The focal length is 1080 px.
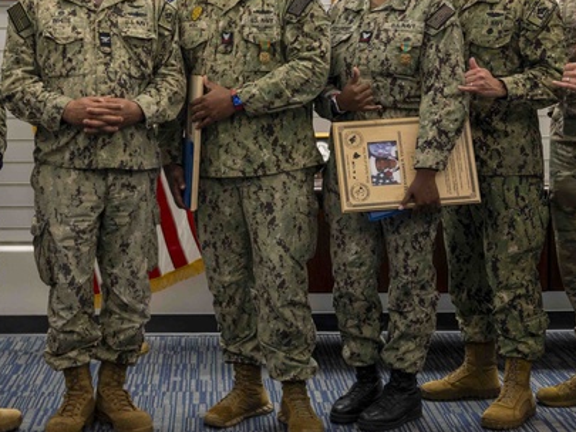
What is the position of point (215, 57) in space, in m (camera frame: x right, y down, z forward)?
(-0.24, -0.53, 3.57)

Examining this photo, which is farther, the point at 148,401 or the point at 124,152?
the point at 148,401

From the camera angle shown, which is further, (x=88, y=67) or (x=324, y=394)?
(x=324, y=394)

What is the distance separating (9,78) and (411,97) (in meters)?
1.33

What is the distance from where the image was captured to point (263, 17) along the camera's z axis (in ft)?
11.6

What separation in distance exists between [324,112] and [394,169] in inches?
15.1

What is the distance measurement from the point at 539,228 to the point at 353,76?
0.85 metres

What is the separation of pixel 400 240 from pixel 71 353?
1156 millimetres

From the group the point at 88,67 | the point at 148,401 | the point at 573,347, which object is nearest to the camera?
the point at 88,67

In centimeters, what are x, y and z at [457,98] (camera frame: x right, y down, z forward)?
(55, -38, 353)

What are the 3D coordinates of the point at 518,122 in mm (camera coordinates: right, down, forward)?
(803, -328, 3794)

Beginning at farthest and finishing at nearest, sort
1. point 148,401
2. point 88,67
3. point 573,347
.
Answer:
point 573,347 → point 148,401 → point 88,67

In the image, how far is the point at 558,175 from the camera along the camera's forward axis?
3949 millimetres

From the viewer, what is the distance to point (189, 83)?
142 inches

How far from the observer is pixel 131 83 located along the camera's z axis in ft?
11.4

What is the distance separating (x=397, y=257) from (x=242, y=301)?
55 cm

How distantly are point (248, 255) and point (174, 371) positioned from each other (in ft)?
3.86

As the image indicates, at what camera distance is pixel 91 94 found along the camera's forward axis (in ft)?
11.2

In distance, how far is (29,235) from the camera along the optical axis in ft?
18.2

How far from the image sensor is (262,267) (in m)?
3.60

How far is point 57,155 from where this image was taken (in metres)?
3.45

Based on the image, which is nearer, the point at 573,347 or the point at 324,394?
the point at 324,394

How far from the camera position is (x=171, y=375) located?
4.60 meters
